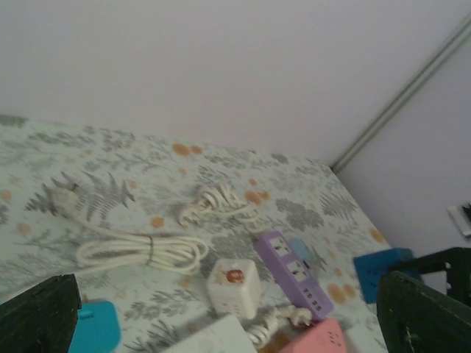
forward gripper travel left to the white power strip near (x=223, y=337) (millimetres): 194
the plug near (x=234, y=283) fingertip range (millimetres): 324
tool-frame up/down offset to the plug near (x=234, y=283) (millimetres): down by 222
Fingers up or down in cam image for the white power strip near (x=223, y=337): down
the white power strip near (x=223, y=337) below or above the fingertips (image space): below
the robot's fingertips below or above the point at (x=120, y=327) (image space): above
